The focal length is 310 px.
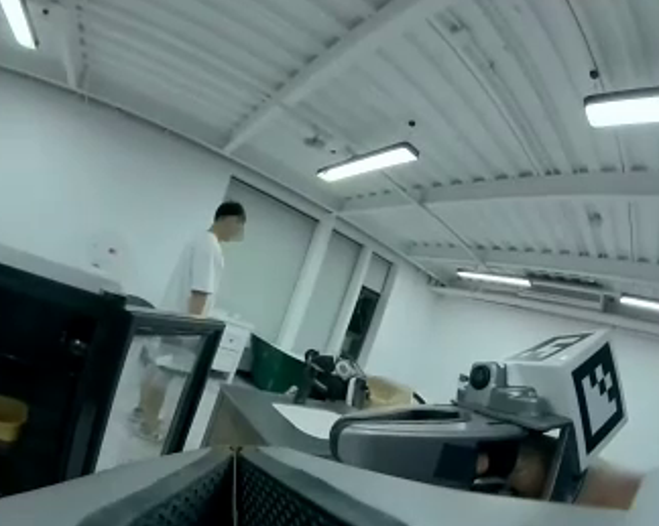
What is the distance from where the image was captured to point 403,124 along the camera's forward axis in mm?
2737

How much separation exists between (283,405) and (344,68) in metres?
2.099

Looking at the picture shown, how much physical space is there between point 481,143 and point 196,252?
8.358 ft

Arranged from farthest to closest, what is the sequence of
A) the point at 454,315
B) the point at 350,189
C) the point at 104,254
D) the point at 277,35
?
1. the point at 454,315
2. the point at 350,189
3. the point at 104,254
4. the point at 277,35

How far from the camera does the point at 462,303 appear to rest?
230.47 inches

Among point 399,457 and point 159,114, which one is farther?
point 159,114

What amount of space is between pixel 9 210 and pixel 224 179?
2662mm

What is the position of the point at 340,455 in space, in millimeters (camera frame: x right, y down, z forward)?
(11, 105, 153)

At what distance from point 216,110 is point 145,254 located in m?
1.878

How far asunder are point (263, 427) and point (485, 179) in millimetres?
3257

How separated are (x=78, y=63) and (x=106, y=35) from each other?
607 millimetres

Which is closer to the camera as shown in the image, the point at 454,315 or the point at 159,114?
the point at 159,114

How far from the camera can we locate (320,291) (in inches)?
196.26

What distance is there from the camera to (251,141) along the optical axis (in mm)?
3545

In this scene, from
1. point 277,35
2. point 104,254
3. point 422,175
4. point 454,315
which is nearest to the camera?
point 277,35

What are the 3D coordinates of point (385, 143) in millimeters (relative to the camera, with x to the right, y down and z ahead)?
(587, -1188, 3091)

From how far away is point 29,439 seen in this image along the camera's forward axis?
1.172ft

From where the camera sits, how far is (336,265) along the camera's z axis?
519.8cm

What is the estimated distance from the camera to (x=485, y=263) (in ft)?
15.362

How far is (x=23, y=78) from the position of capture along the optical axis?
2.093m

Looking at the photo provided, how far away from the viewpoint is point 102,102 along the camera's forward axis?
2.752m

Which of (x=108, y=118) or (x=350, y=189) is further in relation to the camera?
(x=350, y=189)

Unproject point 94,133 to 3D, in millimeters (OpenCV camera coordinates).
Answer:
(-2572, -1618, 2713)
